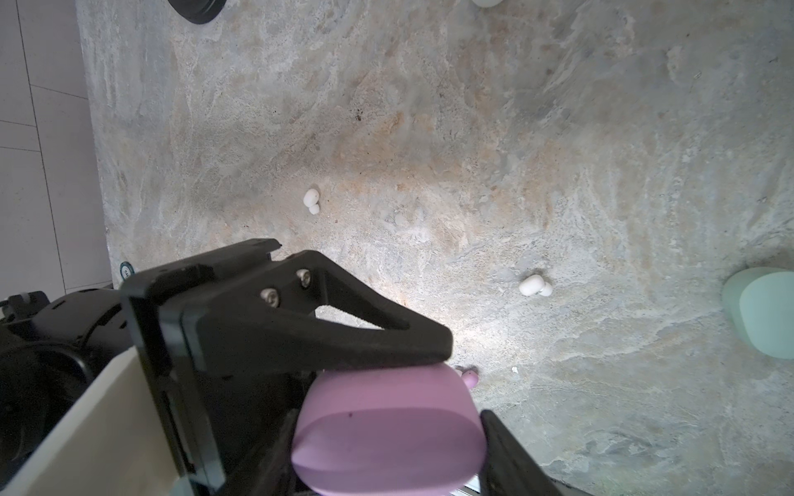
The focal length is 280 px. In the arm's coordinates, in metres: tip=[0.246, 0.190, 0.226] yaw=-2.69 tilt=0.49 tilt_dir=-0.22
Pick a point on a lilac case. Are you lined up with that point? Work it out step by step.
Lilac case: at (388, 423)
Going straight down, the gripper lands at: (386, 421)
Offset right in the picture ≈ 0.007 m
Offset up in the picture ≈ 0.011 m
Picture right, in the arm's axes = (cos(yaw), sin(yaw)) = (cos(-2.69), sin(-2.69)) = (-0.900, -0.436)
Picture up, in the arm's axes = (-sin(yaw), cos(yaw)) = (0.436, -0.900)
Move = offset right × picture right + offset up × picture up = 0.007 × (-0.900, -0.436) + 0.011 × (0.436, -0.900) = (-0.002, -0.013) m
Target = tip + move = (0.246, 0.190) + (-0.002, -0.013) = (0.244, 0.177) m
Distance to move = √((-0.002)² + (-0.013)²) = 0.013 m
Lined up (within 0.02 m)? 0.013 < 0.02, so yes
